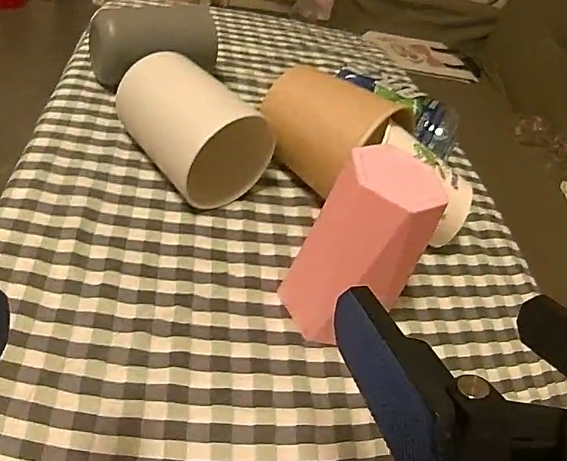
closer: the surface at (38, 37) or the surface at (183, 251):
The surface at (183, 251)
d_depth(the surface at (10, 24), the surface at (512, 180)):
55.2 cm
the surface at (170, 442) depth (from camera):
18.8 cm
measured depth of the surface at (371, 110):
28.5 cm
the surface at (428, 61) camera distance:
118.4 cm
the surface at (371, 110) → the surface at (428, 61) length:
103.3 cm
